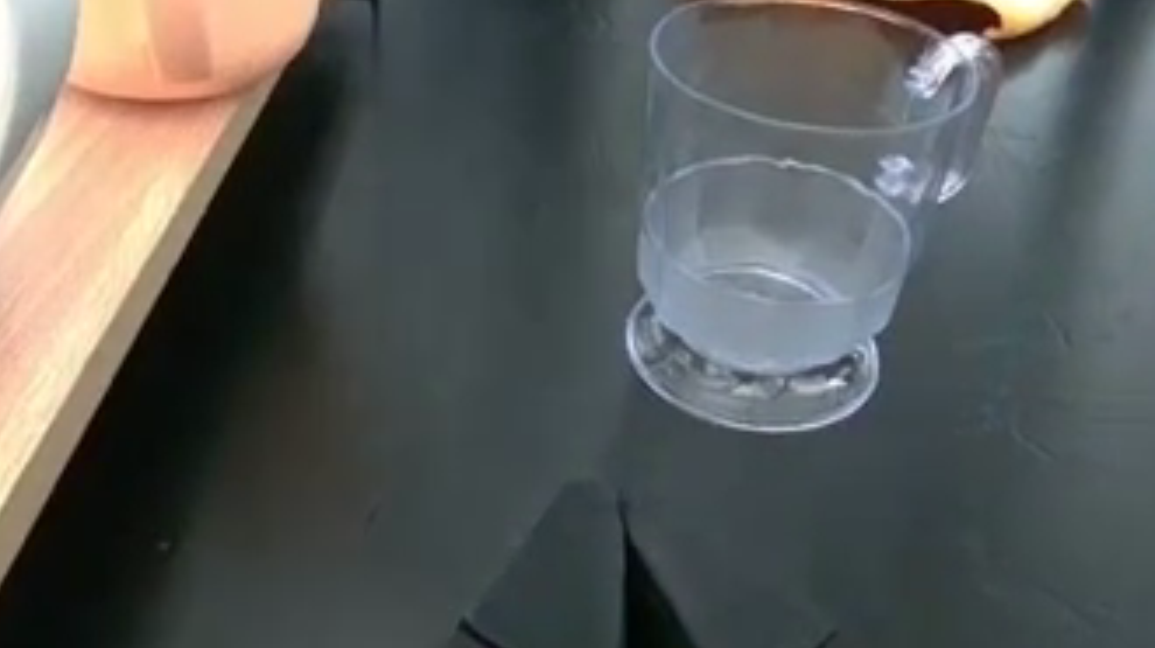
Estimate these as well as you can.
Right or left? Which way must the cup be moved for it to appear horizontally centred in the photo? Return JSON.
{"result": "left"}
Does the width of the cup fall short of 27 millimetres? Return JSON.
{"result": false}
